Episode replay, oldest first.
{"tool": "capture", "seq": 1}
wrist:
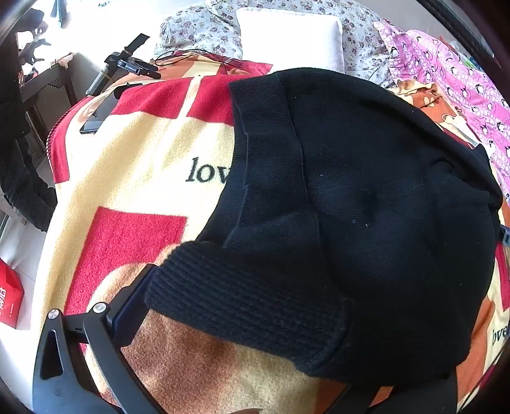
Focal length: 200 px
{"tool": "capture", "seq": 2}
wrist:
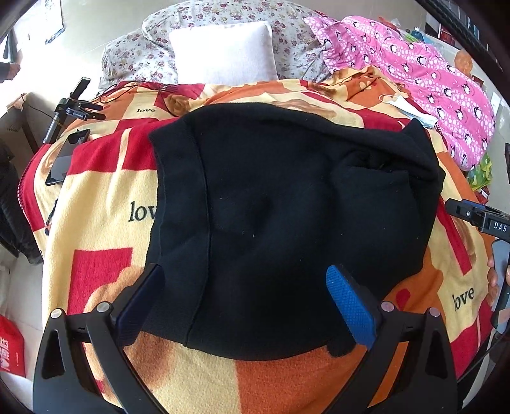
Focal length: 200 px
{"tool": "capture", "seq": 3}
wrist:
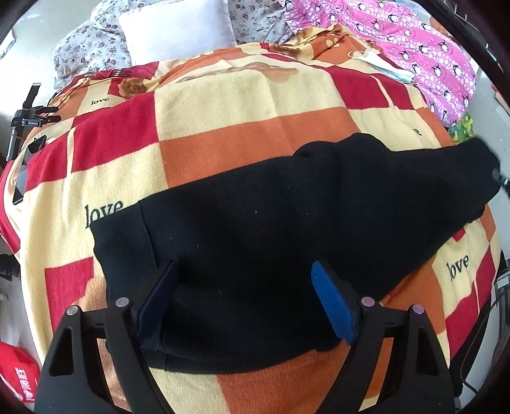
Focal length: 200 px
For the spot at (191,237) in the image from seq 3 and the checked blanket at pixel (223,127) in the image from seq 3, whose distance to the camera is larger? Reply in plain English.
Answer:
It's the checked blanket at pixel (223,127) in the image from seq 3.
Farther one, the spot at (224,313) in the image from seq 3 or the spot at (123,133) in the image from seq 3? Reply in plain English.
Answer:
The spot at (123,133) in the image from seq 3 is further.
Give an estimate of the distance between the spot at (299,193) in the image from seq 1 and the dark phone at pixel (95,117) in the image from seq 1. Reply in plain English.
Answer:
38.8 cm or so.
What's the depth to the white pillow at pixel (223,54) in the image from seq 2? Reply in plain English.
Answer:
Depth: 54.1 cm.
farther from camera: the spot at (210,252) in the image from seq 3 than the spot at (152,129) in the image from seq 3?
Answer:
no
